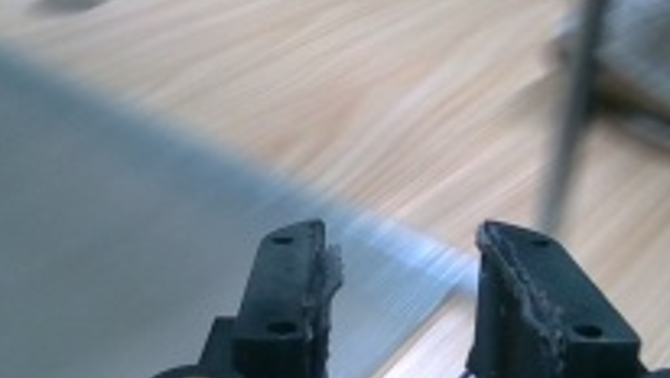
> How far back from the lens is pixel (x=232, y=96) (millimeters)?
~397 millimeters.
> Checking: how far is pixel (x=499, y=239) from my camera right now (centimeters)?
~10.1 centimeters.
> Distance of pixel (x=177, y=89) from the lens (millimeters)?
~402 millimeters.
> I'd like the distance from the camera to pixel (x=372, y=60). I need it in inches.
~17.1 inches.
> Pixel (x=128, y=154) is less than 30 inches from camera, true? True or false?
True.
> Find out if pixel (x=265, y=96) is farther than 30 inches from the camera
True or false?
False.
